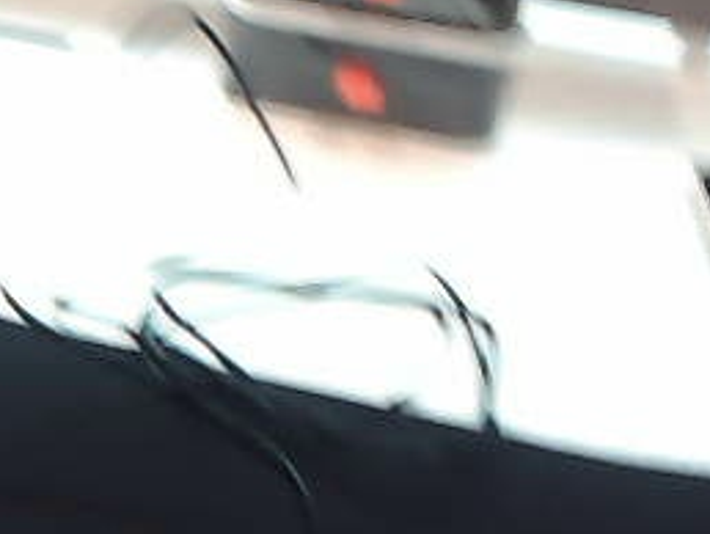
distance camera to the spot at (x=75, y=218)	48 centimetres
measured depth of the spot at (x=86, y=23)	65 centimetres
camera depth of the spot at (x=116, y=180)	51 centimetres
dist the spot at (x=593, y=312) to the spot at (x=116, y=180)	20 centimetres
3D distance between the spot at (x=86, y=23) and the spot at (x=350, y=287)	27 centimetres
farther one between the spot at (x=353, y=287) and the spot at (x=474, y=147)	the spot at (x=474, y=147)
the spot at (x=593, y=312) z-depth	49 centimetres
